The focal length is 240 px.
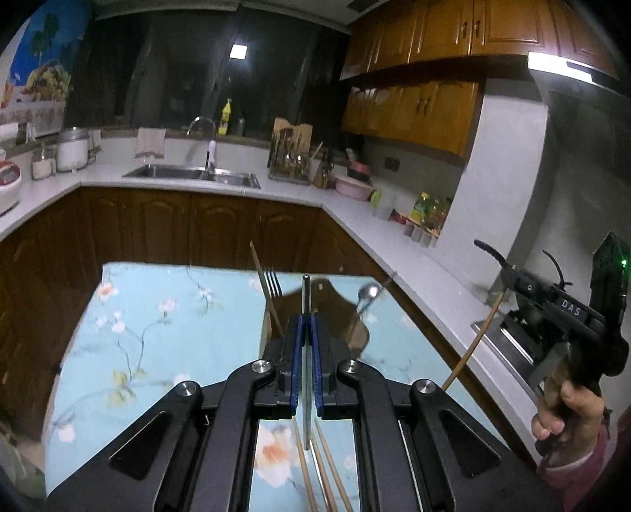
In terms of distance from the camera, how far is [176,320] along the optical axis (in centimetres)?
42.4

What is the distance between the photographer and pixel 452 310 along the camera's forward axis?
612 millimetres

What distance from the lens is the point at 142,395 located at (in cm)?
26.3

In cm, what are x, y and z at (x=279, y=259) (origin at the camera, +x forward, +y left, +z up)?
(146.7, 14.6, -0.5)

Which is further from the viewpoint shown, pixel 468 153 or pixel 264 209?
pixel 264 209

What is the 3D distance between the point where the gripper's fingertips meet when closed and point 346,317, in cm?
26.4

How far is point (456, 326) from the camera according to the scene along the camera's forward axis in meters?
0.539

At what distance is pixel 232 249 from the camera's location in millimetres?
1348

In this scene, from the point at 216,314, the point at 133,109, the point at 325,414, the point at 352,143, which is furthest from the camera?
the point at 352,143

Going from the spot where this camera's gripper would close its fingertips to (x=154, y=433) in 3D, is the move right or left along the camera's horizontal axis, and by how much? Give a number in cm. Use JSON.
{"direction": "left", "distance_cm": 3.9}

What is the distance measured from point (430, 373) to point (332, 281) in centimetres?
37.7

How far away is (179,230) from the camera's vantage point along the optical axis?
1.196 m

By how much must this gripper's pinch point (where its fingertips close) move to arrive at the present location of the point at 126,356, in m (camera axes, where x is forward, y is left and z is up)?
(0.178, 0.302, -0.132)

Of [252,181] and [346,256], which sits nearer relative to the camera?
[346,256]

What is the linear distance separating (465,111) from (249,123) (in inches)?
57.72

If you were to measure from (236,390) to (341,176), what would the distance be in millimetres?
1765

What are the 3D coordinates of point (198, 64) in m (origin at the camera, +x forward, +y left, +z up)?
(1.276, 0.805, 1.481)

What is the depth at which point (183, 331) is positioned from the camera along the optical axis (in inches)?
16.07

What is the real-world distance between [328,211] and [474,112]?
882mm

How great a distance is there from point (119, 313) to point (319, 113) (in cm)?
191.0

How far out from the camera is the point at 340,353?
88 millimetres

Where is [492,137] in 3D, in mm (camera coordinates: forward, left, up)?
(646, -734, 473)

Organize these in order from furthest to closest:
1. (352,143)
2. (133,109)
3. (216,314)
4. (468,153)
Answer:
1. (352,143)
2. (133,109)
3. (468,153)
4. (216,314)

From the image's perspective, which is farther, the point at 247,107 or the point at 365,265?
the point at 247,107

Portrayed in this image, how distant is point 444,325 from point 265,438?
50.3 cm

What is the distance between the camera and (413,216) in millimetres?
1276

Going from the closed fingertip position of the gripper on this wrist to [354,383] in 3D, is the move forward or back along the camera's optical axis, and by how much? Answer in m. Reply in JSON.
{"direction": "back", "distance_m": 0.061}
